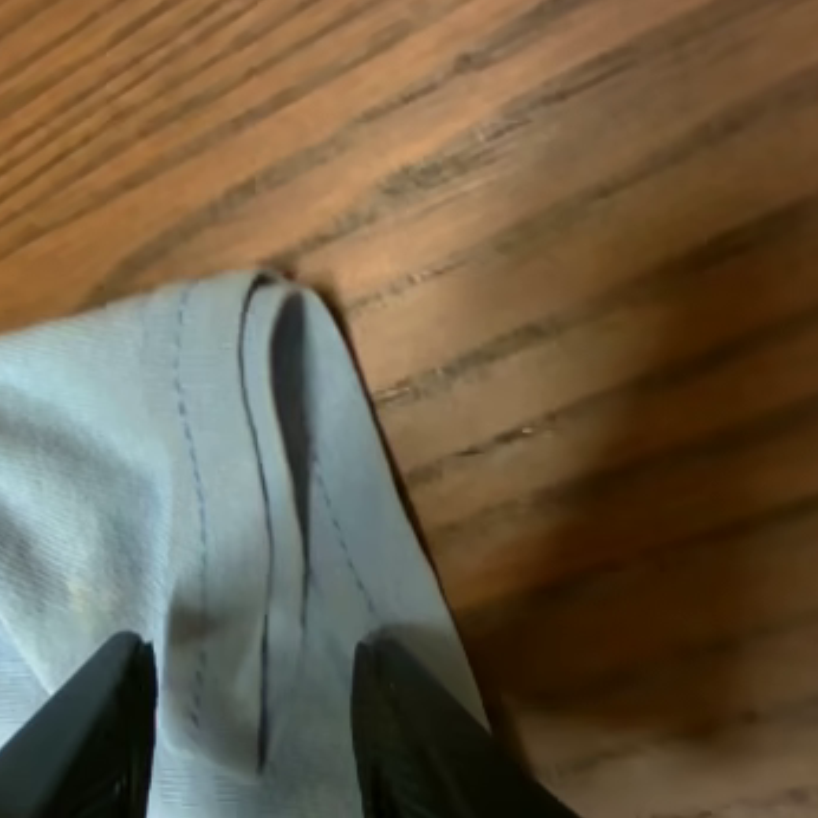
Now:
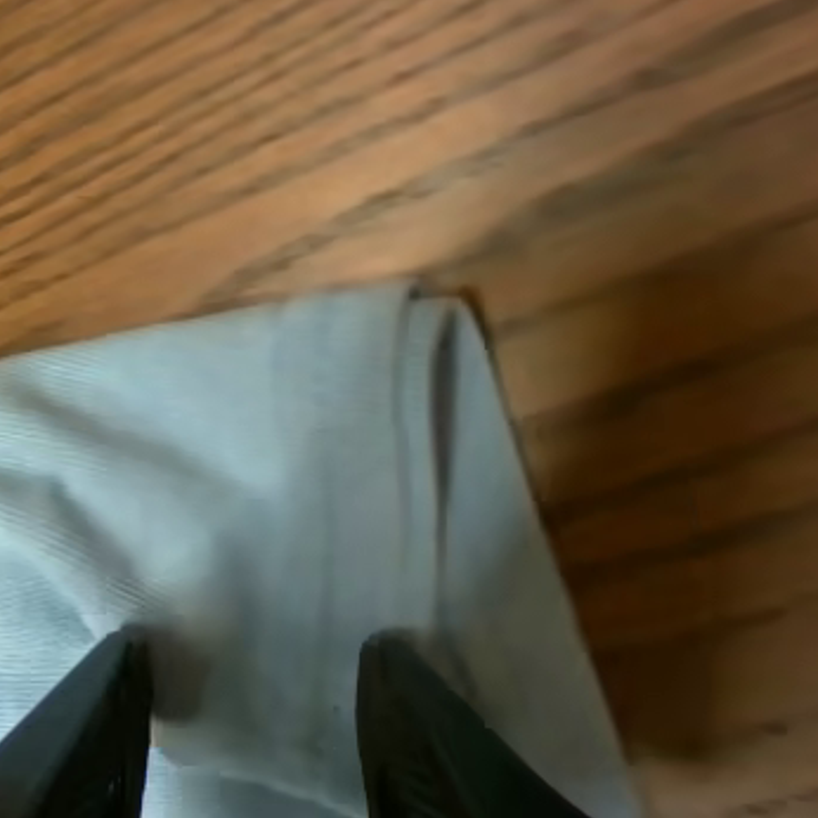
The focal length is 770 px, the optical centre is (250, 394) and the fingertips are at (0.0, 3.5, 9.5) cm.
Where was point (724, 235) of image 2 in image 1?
[546, 208]
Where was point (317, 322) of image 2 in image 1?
[175, 312]
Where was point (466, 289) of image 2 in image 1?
[323, 271]
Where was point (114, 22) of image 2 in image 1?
out of view
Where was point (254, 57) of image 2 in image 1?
[123, 60]
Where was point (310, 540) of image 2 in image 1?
[184, 518]
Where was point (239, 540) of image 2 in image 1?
[124, 520]
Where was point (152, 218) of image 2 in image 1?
[42, 217]
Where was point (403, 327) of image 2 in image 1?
[245, 314]
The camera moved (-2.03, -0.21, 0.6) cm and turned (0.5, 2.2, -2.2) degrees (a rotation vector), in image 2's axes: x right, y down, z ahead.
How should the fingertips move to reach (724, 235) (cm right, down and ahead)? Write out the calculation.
In image 1: (546, 208)
Lens distortion: small
Without the rotation = (546, 208) rotated by (-0.5, -2.2, 2.2) degrees = (519, 228)
Parallax in x = 519 - 724 = -205 px
Pixels from centre = 519 - 250 = 269 px
Depth = (focal length * move right - pixels from centre * move ahead) / parallax = (770 * (-2.03) - 269 * 0.6) / (-205) = (-1563.1 - 161.4) / (-205) = -1724.5 / (-205) = 8.4 cm
Right of the camera = (x - centre x) * depth / focal length = (724 - 250) * 8.4 / 770 = 5.2 cm
Down from the camera = (y - centre y) * depth / focal length = (235 - 394) * 8.4 / 770 = -1.7 cm
From the fingertips = (right, down, depth) - fingertips = (5.2, -1.7, 8.4) - (0.0, 3.5, 9.5) = (5.2, -5.2, -1.1) cm
Between the fingers? no
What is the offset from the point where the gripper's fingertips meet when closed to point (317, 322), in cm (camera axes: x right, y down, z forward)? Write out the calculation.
In image 1: (175, 312)
Lens distortion: small
Without the rotation = (175, 312) rotated by (-0.5, -2.2, 2.2) degrees = (148, 315)
Parallax in x = 148 - 317 = -169 px
Pixels from centre = 148 - 250 = -102 px
Depth = (focal length * move right - pixels from centre * move ahead) / parallax = (770 * (-2.03) - (-102) * 0.6) / (-169) = (-1563.1 - (-61.2)) / (-169) = -1501.9 / (-169) = 8.9 cm
Right of the camera = (x - centre x) * depth / focal length = (317 - 250) * 8.9 / 770 = 0.8 cm
Down from the camera = (y - centre y) * depth / focal length = (322 - 394) * 8.9 / 770 = -0.8 cm
From the fingertips = (right, down, depth) - fingertips = (0.8, -0.8, 8.9) - (0.0, 3.5, 9.5) = (0.8, -4.3, -0.6) cm
Between the fingers? no
